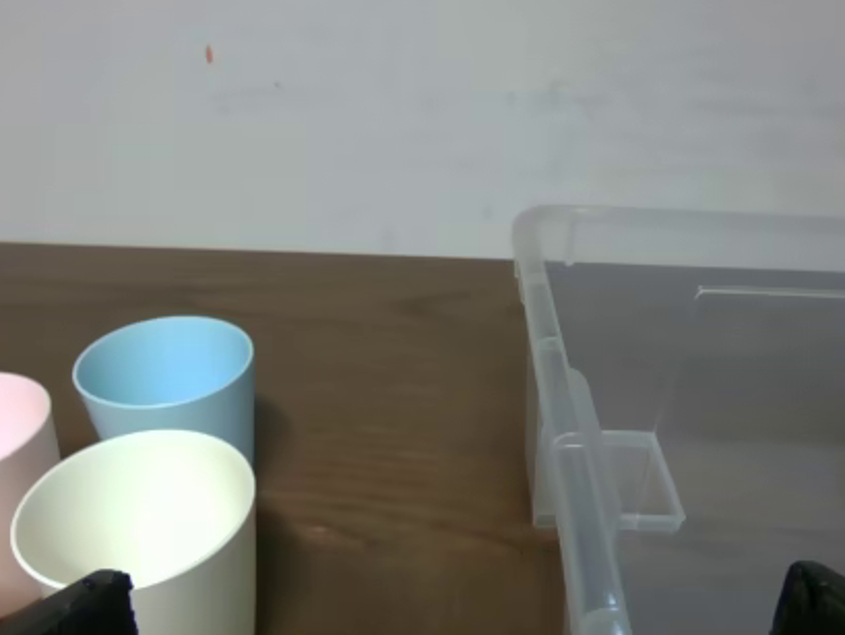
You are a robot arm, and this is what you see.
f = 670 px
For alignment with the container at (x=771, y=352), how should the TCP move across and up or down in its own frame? Move the gripper 17.6 centimeters right and 7.9 centimeters down.
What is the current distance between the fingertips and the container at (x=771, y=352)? I'd put it at 31.8 centimeters.
